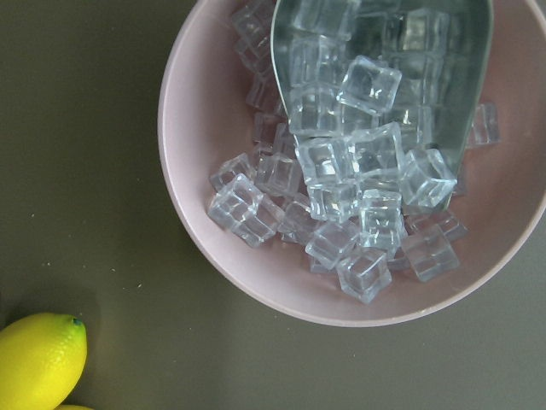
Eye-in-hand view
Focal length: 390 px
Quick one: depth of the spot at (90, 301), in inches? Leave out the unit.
12.4
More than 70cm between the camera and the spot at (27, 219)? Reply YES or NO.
NO.
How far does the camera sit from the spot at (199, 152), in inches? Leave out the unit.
9.2
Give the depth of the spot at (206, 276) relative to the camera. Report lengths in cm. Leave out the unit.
30.9
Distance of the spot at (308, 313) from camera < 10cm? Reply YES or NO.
NO.
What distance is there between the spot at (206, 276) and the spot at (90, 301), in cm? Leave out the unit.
9.6
